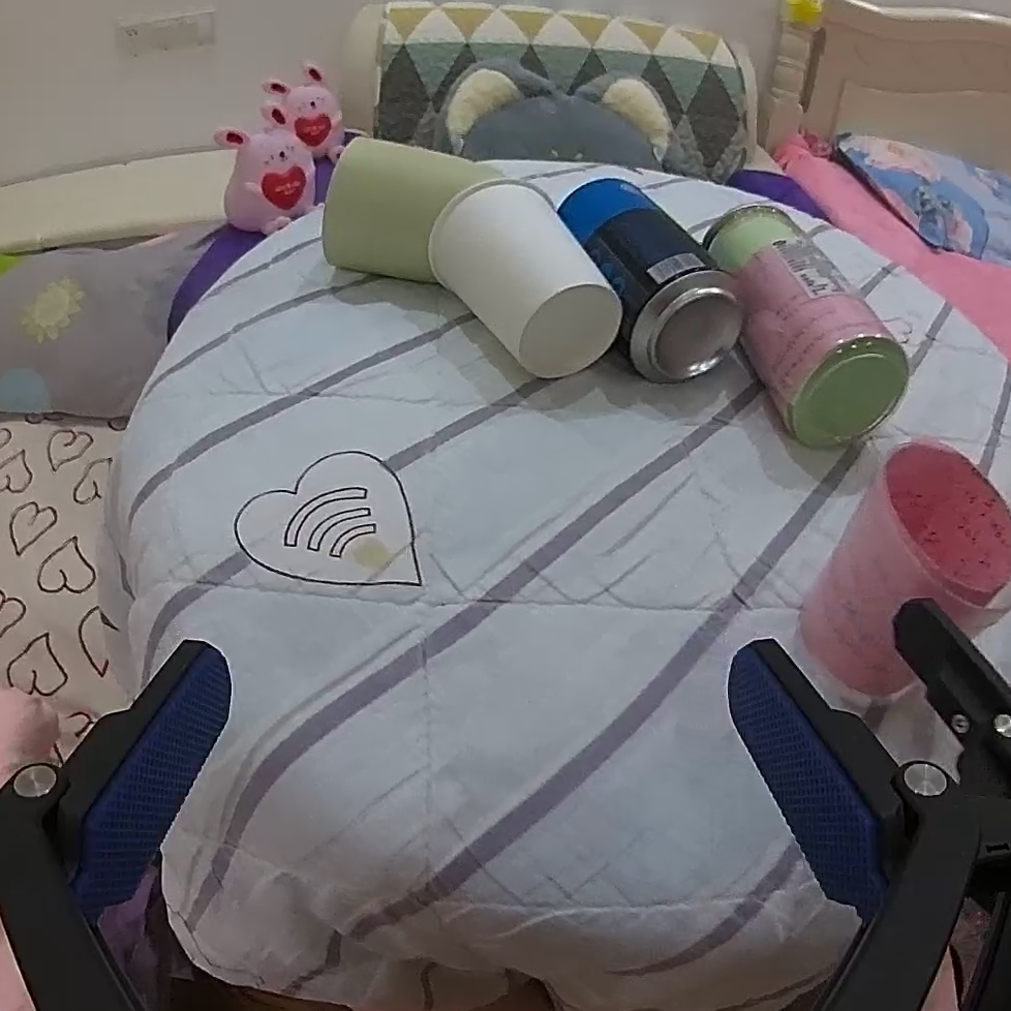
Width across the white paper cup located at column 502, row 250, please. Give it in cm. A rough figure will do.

6

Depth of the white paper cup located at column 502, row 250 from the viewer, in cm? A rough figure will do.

27

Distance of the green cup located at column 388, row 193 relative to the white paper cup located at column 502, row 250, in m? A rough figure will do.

0.08

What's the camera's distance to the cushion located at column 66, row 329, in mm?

840

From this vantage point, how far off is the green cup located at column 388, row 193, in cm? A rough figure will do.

30

